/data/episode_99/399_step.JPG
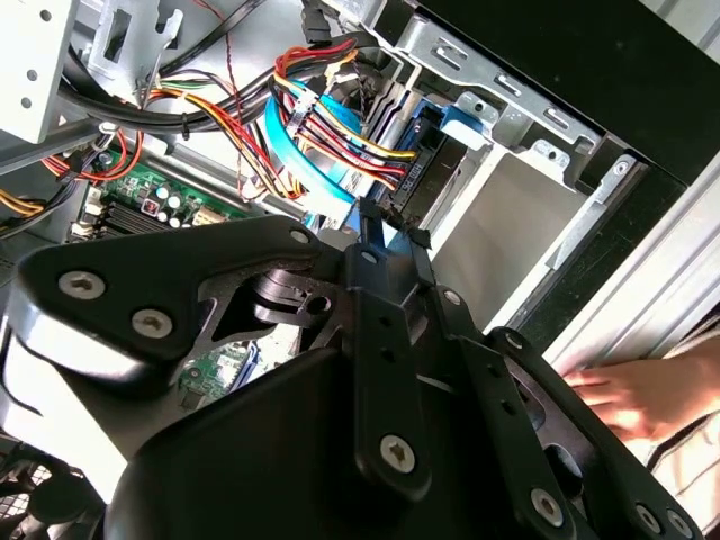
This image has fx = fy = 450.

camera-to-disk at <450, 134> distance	0.166 metres
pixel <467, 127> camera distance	0.162 metres
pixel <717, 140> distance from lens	0.158 metres
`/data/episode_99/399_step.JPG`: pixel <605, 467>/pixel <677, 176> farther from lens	pixel <677, 176>
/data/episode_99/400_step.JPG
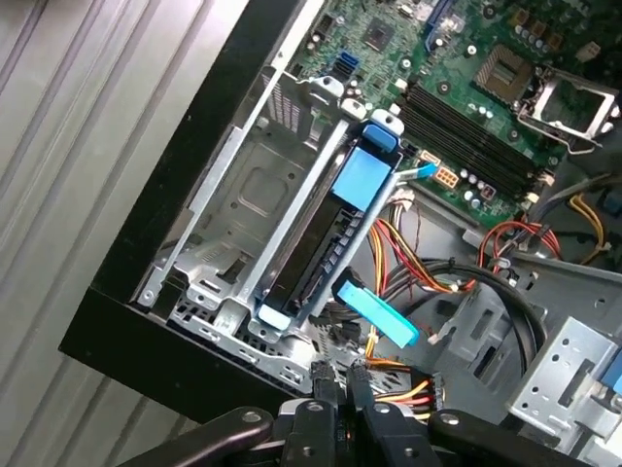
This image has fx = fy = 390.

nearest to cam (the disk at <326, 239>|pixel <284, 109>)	the disk at <326, 239>
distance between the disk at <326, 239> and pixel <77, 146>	0.265 metres
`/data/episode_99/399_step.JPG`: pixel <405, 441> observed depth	0.068 metres
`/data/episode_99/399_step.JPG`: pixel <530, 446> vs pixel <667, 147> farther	pixel <667, 147>
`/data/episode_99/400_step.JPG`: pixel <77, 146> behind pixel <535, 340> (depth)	0.090 metres
